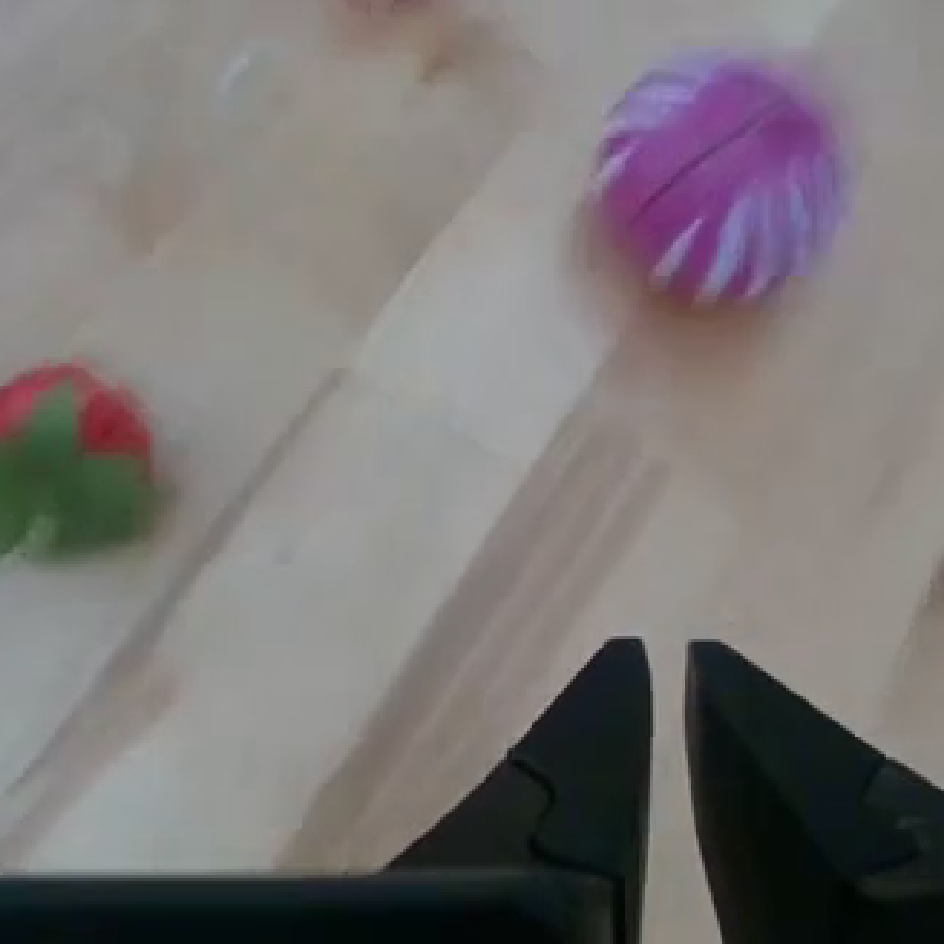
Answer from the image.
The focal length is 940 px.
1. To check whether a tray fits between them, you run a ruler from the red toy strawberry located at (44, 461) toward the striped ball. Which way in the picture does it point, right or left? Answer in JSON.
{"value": "right"}
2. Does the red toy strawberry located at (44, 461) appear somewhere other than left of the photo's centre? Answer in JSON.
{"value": "no"}
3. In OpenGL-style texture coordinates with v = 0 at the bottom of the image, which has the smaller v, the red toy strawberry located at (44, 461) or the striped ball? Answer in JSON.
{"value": "the red toy strawberry"}
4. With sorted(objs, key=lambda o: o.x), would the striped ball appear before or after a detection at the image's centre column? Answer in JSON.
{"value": "after"}
